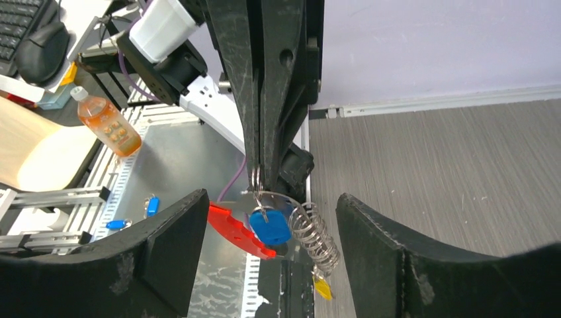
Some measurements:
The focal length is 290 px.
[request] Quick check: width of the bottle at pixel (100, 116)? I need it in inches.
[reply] Approximately 2.9 in.
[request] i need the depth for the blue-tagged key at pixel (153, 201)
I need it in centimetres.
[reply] Somewhere near 67.1 cm.
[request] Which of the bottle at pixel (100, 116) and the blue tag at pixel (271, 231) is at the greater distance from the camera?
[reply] It would be the bottle.
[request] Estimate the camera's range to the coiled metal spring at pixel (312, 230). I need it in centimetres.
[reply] About 20.1 cm.
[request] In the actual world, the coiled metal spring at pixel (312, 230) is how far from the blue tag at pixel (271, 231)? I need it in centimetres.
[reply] ~3.5 cm
